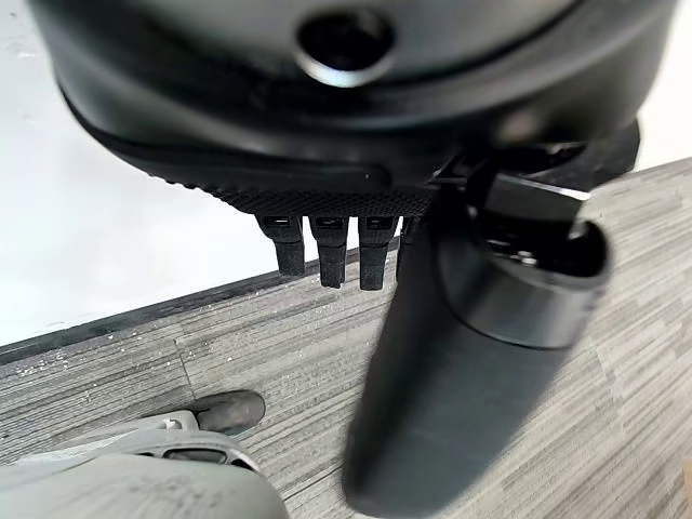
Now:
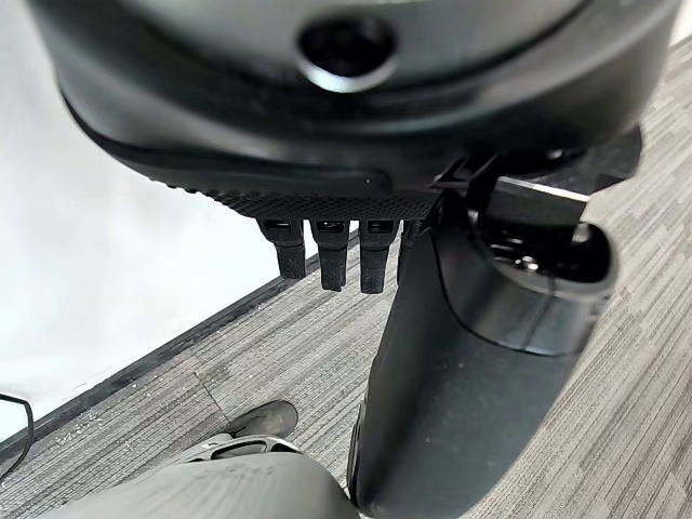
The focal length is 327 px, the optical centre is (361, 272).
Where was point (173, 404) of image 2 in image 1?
[144, 367]
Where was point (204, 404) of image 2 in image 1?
[175, 375]
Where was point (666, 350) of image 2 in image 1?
[636, 442]
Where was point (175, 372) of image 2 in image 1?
[156, 335]
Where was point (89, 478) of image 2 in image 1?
[38, 418]
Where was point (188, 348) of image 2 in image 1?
[176, 314]
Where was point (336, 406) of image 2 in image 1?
[305, 411]
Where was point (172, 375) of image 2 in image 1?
[152, 337]
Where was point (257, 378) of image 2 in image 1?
[235, 363]
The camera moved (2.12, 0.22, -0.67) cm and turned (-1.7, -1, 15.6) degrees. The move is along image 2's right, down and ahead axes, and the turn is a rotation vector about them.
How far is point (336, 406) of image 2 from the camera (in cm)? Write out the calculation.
In image 1: (305, 411)
Lens distortion: small
Without the rotation = (305, 411) rotated by (1.7, 1, -15.6) degrees = (349, 409)
Parallax in x = 349 − 336 = 13 px
Pixels from centre = 349 − 361 = -12 px
Depth = (focal length × move right − pixels from centre × move ahead) / parallax = (327 × 2.12 − (-12) × (-0.67)) / 13 = (693.24 − 8.04) / 13 = 685.2 / 13 = 52.7 cm
